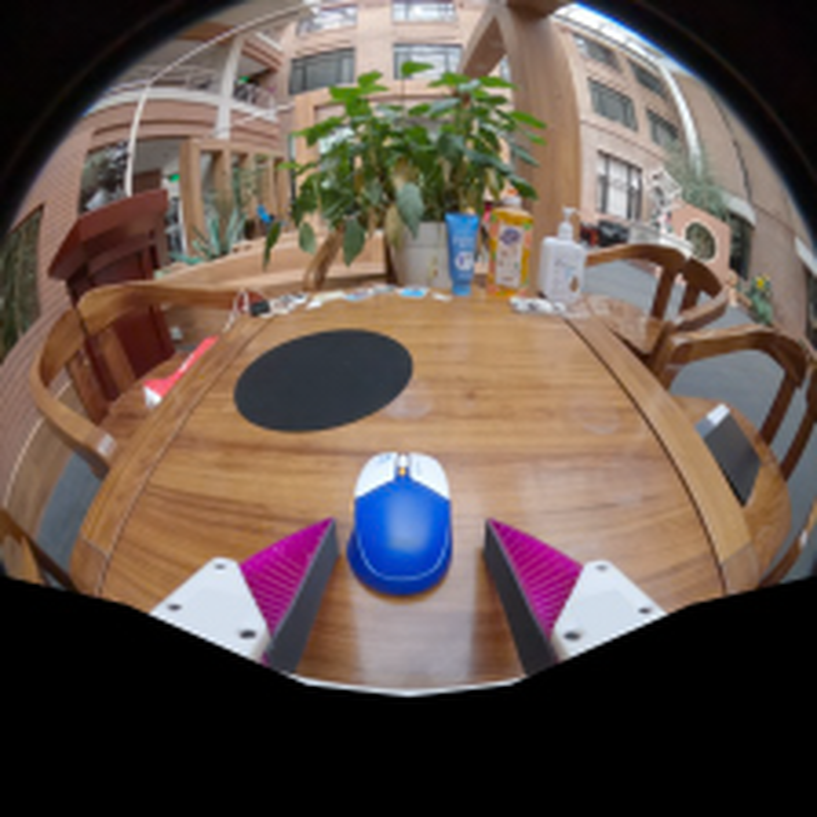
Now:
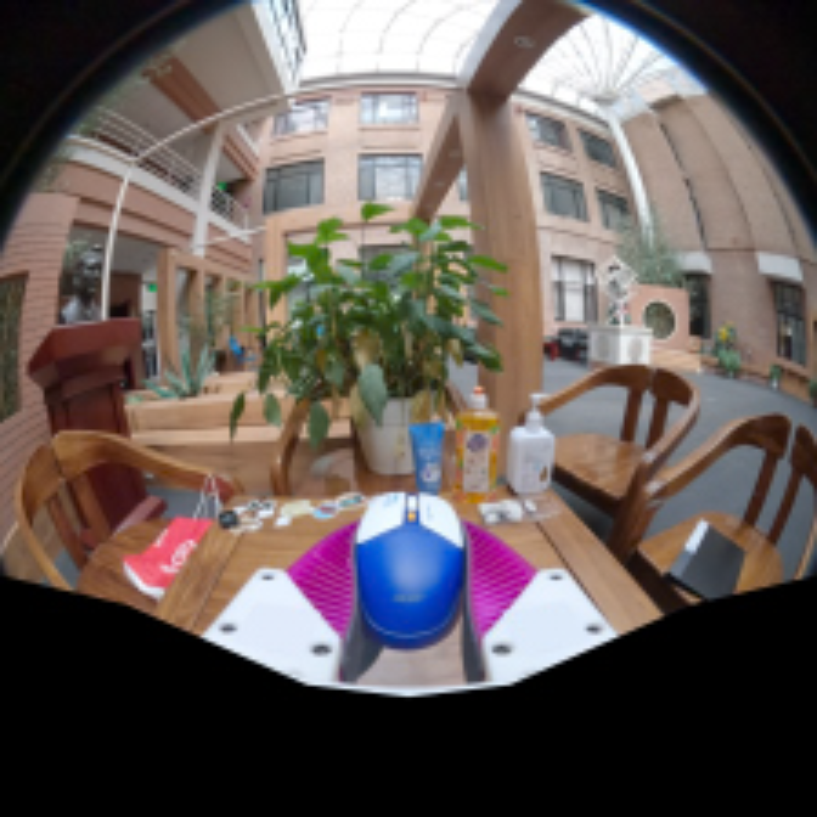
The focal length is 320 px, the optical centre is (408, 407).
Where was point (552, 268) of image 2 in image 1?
[597, 162]
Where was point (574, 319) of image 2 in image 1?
[616, 214]
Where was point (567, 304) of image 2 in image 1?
[610, 199]
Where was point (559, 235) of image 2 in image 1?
[606, 135]
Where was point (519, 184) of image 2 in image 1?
[561, 73]
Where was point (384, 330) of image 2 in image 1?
[422, 164]
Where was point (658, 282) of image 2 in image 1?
[702, 208]
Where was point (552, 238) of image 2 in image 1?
[599, 136]
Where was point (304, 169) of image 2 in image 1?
[333, 57]
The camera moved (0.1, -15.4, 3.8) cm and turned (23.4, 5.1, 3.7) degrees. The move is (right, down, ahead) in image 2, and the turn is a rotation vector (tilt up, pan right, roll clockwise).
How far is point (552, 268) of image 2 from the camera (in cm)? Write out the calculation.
Match in image 1: (597, 162)
Lens distortion: too large to triangulate
Estimated depth ≈ 680.6 cm
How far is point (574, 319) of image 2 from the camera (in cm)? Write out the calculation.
Match in image 1: (616, 214)
Lens distortion: too large to triangulate
Estimated depth ≈ 715.1 cm
